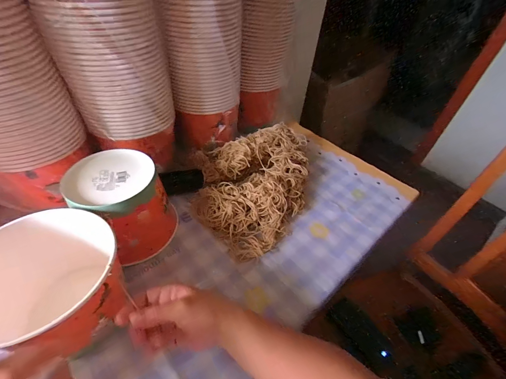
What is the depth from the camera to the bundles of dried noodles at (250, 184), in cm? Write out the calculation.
Opposite edges: (250, 133), (250, 260)
Actual size parallel to the image plane ≈ 26.4 cm
Size in pixels = 260 - 133 = 127 px
Focal length ≈ 260 px
Distance = focal length × actual size / size in pixels = 260 × 26.4 / 127 = 54.0 cm
